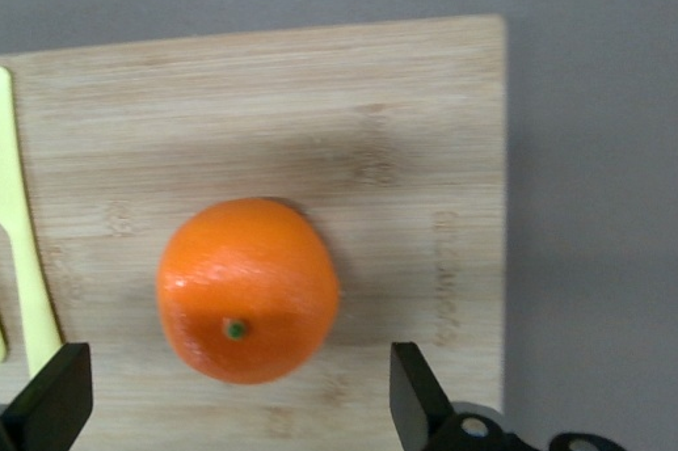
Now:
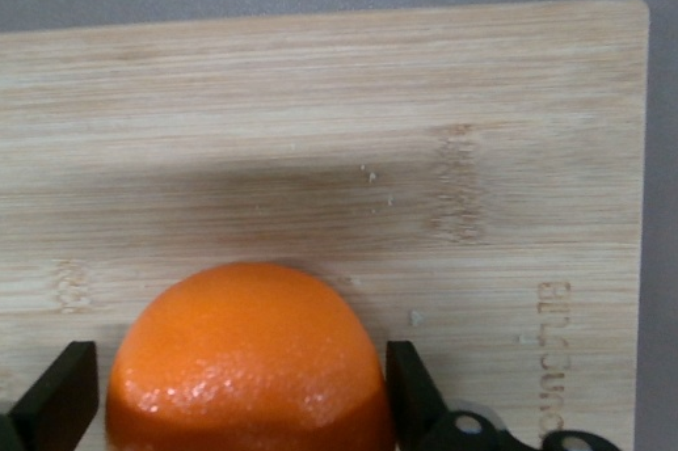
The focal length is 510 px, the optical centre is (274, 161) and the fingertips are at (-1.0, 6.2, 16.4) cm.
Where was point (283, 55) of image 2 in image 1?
[255, 60]
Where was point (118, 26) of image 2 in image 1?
[144, 42]
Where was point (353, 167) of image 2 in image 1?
[305, 134]
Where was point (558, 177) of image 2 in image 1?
[444, 139]
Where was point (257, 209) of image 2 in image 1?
[240, 164]
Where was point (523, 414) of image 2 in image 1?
[427, 302]
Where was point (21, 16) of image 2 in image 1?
[77, 35]
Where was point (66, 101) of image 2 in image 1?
[110, 94]
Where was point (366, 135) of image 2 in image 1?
[312, 113]
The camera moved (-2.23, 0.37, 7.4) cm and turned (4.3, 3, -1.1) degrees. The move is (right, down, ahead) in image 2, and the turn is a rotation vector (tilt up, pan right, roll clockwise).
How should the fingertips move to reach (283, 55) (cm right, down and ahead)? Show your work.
In image 1: (255, 60)
Lens distortion: small
Without the rotation = (255, 60) rotated by (-4.3, -3, 1.1) degrees = (230, 98)
Parallax in x = 230 - 283 = -53 px
Pixels from centre = 230 - 274 = -44 px
Depth = (focal length · move right - pixels from centre · move ahead) / parallax = (510 · (-2.23) - (-44) · 7.4) / (-53) = (-1137.3 - (-325.6)) / (-53) = -811.7 / (-53) = 15.3 cm
Right of the camera = (x - centre x) · depth / focal length = (283 - 274) · 15.3 / 510 = 0.3 cm
Down from the camera = (y - centre y) · depth / focal length = (55 - 161) · 15.3 / 510 = -3.2 cm
From the fingertips = (right, down, depth) - fingertips = (0.3, -3.2, 15.3) - (-1.0, 6.2, 16.4) = (1.3, -9.4, -1.1) cm
Between the fingers? no
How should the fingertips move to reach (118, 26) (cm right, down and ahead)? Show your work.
In image 1: (144, 42)
Lens distortion: small
Without the rotation = (144, 42) rotated by (-4.3, -3, 1.1) degrees = (119, 78)
Parallax in y = 78 - 26 = 52 px
Pixels from centre = 78 - 161 = -83 px
Depth = (focal length · move down - pixels from centre · move ahead) / parallax = (510 · 0.37 - (-83) · 7.4) / 52 = (188.7 - (-614.2)) / 52 = 802.9 / 52 = 15.4 cm
Right of the camera = (x - centre x) · depth / focal length = (118 - 274) · 15.4 / 510 = -4.7 cm
Down from the camera = (y - centre y) · depth / focal length = (26 - 161) · 15.4 / 510 = -4.1 cm
From the fingertips = (right, down, depth) - fingertips = (-4.7, -4.1, 15.4) - (-1.0, 6.2, 16.4) = (-3.7, -10.3, -1.0) cm
Between the fingers? no
